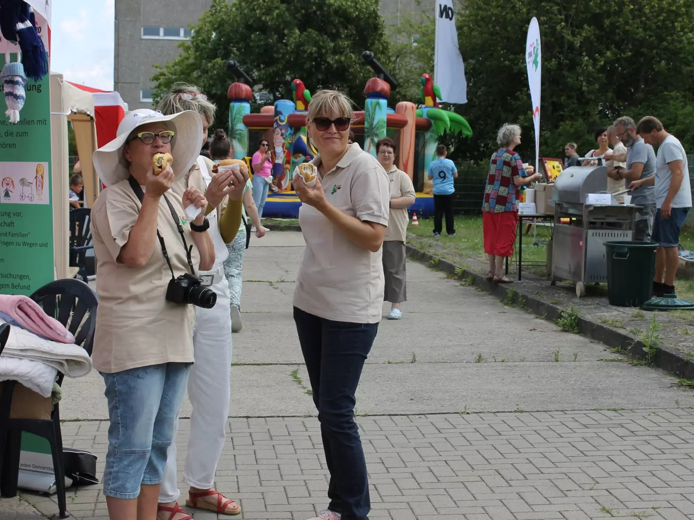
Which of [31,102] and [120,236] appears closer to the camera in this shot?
[120,236]

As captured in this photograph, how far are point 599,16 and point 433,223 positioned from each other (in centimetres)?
1202

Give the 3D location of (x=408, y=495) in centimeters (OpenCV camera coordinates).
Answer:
(30, 116, 436)

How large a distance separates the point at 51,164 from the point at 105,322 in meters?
1.79

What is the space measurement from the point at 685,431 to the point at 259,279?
8.41 metres

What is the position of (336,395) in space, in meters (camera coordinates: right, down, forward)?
(-0.04, 0.55, 3.60)

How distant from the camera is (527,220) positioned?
45.5ft

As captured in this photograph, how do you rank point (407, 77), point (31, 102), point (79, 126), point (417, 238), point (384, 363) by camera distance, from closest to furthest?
point (31, 102) → point (384, 363) → point (79, 126) → point (417, 238) → point (407, 77)

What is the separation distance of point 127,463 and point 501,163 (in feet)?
27.6

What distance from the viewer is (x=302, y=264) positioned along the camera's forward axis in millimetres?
3812

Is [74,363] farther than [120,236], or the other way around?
[74,363]

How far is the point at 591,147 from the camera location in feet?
93.6

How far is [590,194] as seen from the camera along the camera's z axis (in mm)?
9973

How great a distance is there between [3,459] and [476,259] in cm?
1118

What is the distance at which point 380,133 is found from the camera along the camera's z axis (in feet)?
79.9

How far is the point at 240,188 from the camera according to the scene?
3.64m

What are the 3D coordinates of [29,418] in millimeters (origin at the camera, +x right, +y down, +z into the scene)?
(-1381, 691, 3853)

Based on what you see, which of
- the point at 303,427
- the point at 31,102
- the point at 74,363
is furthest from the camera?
the point at 303,427

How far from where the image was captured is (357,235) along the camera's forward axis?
3.54 meters

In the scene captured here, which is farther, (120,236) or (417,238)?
(417,238)

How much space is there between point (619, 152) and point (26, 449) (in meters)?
8.92

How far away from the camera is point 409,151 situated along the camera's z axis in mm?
25581

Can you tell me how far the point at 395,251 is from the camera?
30.0 feet
